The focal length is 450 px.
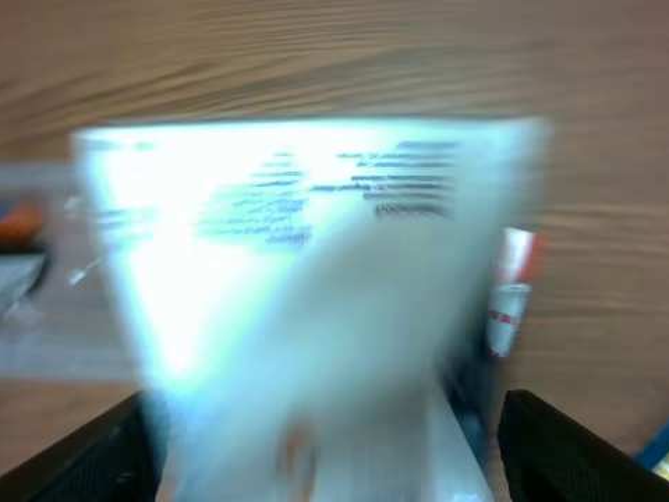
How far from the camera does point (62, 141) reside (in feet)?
1.266

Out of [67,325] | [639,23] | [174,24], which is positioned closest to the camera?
[639,23]

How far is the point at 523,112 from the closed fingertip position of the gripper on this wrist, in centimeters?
29.9

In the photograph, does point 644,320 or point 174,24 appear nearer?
point 644,320

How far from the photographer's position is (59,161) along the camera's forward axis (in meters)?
0.387

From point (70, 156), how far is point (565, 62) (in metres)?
0.401

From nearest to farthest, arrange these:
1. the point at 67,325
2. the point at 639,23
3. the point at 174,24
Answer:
the point at 639,23 < the point at 174,24 < the point at 67,325

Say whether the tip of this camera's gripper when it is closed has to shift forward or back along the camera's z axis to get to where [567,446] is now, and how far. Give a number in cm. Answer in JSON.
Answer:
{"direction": "back", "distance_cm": 2.6}

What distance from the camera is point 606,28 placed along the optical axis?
1.028 ft

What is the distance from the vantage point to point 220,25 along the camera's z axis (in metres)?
0.359

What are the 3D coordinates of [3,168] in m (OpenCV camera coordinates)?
(-0.296, -0.074, 0.396)

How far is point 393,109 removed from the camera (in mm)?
339

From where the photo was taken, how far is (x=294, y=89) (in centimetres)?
35.1

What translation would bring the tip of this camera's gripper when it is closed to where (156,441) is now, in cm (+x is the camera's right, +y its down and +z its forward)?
(-3.4, 0.4, -0.5)

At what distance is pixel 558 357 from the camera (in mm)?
326

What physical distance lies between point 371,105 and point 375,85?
0.59 inches

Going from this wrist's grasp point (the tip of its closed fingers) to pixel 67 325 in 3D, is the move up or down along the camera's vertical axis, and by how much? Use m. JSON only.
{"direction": "down", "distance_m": 0.031}

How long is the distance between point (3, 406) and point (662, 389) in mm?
539

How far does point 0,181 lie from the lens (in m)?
0.397

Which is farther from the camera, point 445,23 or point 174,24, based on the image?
point 174,24

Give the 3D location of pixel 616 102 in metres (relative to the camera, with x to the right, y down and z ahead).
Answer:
(0.196, -0.103, 0.314)

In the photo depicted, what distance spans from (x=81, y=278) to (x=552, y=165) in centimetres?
38.9

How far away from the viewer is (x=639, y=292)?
316 mm

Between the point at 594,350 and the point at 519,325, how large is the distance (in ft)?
0.176

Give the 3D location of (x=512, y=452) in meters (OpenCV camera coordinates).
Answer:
(0.036, 0.040, 0.090)

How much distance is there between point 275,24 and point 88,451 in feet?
1.159

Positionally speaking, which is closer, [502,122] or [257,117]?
[502,122]
